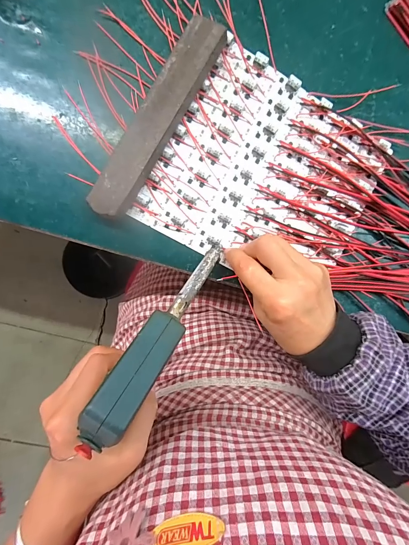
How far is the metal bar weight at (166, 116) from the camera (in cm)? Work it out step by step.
Endpoints: (214, 21), (100, 215)
True size: about 21.0 cm
Size in the image = sqrt((214 - 100)^2 + (215 - 21)^2) = 225 px
Focal length: about 270 px
Depth = focal length * true size / size in the image = 270 * 21.0 / 225 = 25.2 cm
